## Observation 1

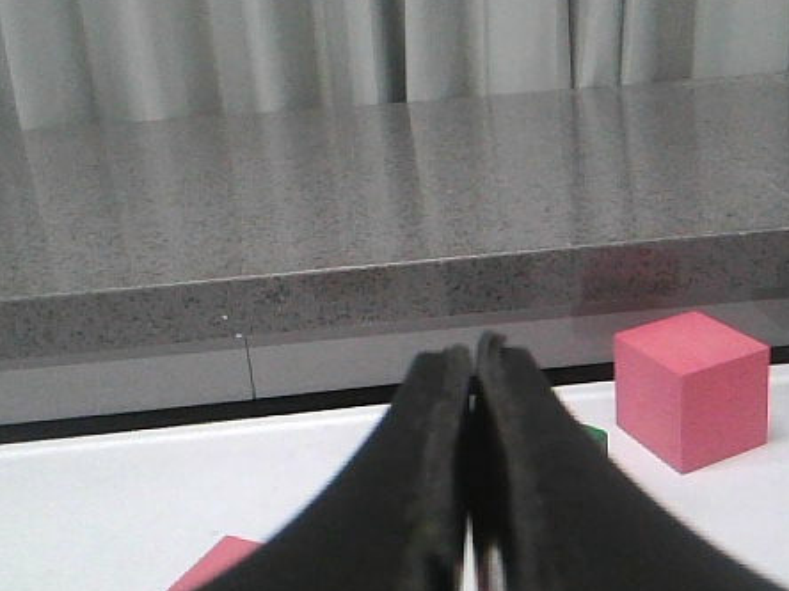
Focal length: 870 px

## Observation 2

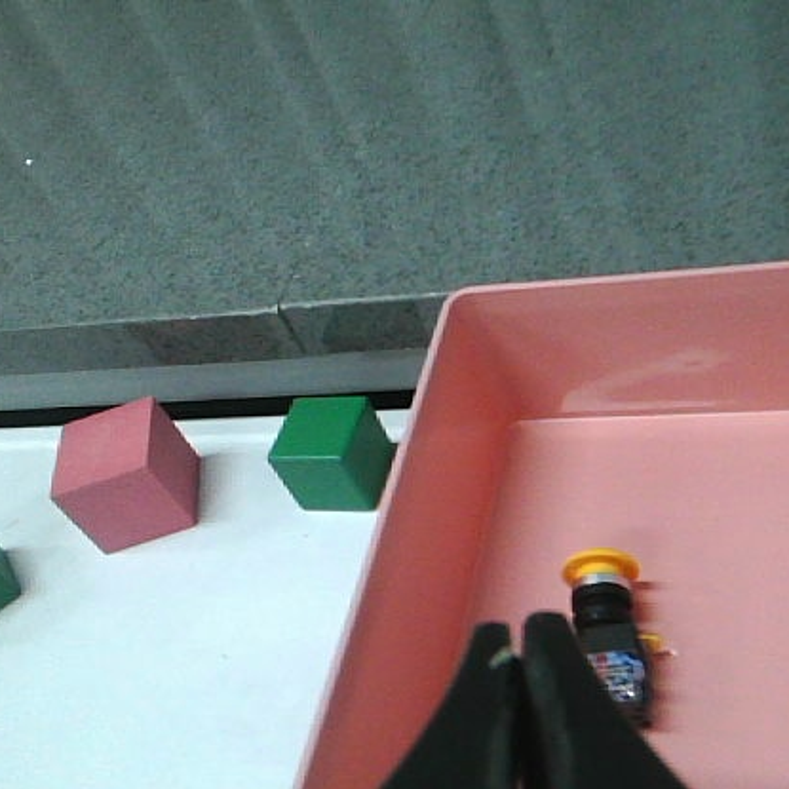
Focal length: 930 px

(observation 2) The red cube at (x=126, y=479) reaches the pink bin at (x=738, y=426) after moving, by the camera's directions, 0.346 m right, 0.030 m up and 0.016 m back.
